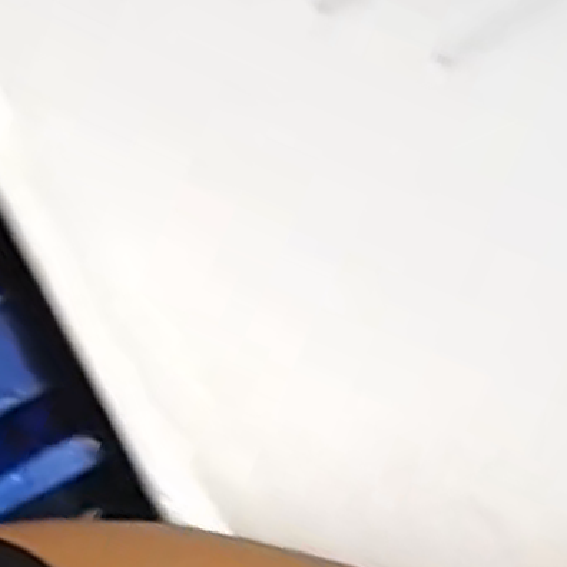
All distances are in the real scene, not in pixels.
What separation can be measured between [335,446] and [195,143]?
13.0 centimetres

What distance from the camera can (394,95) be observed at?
0.465 m

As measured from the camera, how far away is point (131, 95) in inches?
17.61

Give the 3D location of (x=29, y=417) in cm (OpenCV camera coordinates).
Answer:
(-15.7, 8.3, 68.8)

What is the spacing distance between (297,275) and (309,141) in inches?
2.16

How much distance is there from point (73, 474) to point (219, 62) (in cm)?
22.3

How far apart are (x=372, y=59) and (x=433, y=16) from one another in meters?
0.031

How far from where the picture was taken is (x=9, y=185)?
0.432 metres

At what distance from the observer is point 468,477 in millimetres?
427

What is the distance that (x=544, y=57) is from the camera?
1.553ft

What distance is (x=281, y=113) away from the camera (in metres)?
0.456

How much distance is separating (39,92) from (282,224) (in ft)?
0.355

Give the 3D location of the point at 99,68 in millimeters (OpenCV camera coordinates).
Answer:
(-73, -85, 446)

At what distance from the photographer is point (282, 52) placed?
46.1 cm

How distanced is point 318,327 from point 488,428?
7.5 centimetres

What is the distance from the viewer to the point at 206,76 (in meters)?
0.455

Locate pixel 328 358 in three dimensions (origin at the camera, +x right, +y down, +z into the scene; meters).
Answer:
(0.017, 0.029, 0.438)

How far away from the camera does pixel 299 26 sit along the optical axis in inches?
18.30
